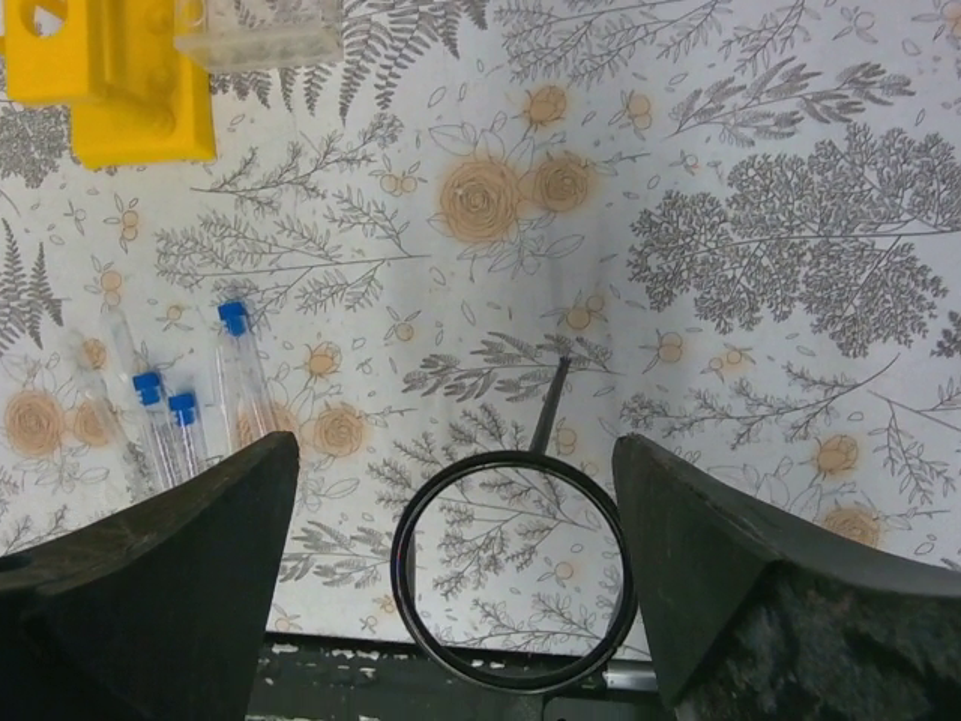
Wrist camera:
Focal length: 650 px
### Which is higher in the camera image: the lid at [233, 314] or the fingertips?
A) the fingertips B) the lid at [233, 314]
B) the lid at [233, 314]

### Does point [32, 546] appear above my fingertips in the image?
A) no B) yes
A) no

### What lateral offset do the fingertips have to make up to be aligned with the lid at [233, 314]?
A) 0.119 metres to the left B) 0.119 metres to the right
A) 0.119 metres to the left

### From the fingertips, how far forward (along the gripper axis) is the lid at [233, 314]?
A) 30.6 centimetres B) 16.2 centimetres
B) 16.2 centimetres

